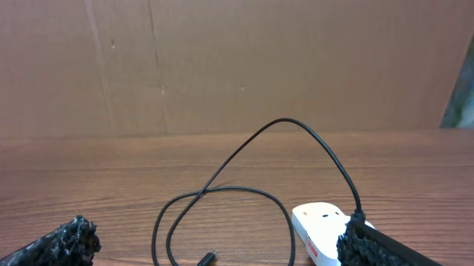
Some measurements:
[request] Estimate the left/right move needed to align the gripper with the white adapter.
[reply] Right: 4.8 inches.
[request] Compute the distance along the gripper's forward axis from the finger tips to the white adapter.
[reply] 7.0 inches.
